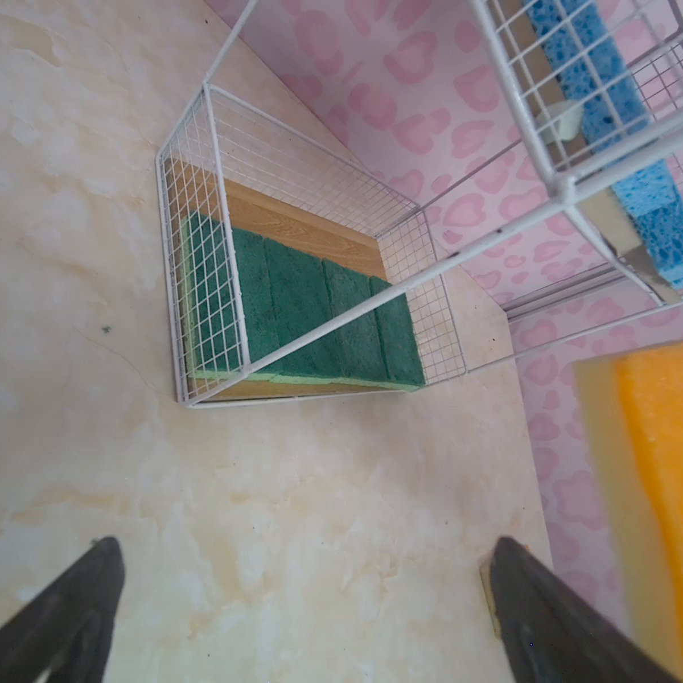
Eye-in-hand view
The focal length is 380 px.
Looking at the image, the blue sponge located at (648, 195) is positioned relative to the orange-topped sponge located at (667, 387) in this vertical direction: up.
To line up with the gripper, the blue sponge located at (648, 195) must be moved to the left in this image.
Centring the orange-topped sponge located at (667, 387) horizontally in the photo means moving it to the left.
